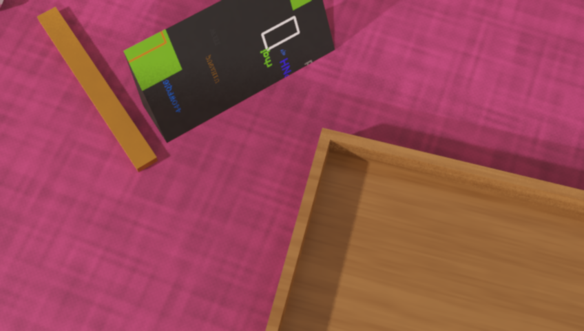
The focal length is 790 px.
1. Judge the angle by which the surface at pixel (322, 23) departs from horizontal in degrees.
64°
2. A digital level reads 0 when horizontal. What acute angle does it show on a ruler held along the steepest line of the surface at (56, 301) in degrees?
0°
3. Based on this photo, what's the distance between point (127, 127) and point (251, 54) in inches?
3.4 inches
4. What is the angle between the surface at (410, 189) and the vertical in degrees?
90°
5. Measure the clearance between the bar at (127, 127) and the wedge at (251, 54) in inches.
0.4 inches
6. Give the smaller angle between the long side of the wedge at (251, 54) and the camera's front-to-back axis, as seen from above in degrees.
57°
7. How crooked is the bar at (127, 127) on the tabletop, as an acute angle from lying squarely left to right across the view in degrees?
56°
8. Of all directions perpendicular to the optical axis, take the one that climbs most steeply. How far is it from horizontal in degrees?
24°
